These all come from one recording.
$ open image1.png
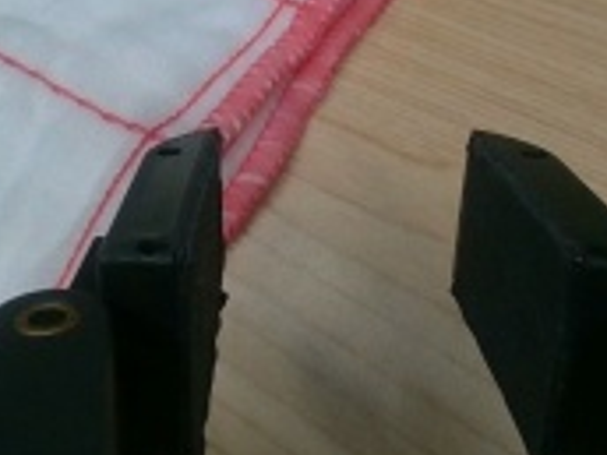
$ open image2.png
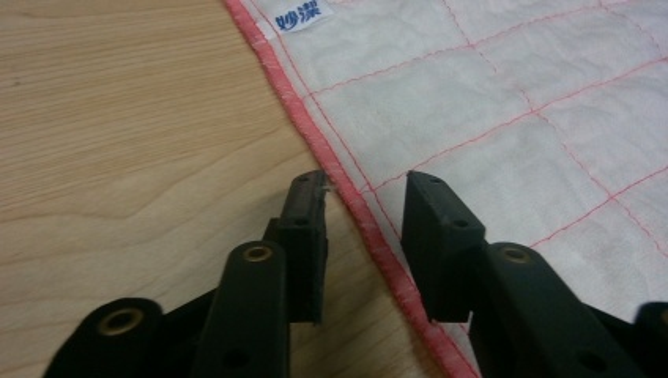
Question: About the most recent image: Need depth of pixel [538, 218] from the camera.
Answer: 12.5 cm

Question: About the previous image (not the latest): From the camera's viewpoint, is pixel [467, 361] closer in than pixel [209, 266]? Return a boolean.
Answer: False

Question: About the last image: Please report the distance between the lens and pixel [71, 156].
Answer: 11.7 cm

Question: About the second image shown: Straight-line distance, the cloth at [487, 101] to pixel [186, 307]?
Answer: 14.3 cm

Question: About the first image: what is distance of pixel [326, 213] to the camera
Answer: 15.0 cm

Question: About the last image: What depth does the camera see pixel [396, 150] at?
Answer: 13.3 cm

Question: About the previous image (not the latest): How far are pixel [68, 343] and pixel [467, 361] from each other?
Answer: 8.6 cm

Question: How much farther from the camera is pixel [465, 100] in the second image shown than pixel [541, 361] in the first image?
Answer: 7.1 cm

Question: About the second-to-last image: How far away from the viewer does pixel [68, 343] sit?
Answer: 6.6 cm

